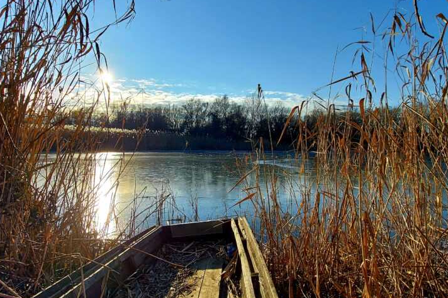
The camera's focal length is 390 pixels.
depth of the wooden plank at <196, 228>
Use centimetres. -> It's 499.9 cm away.
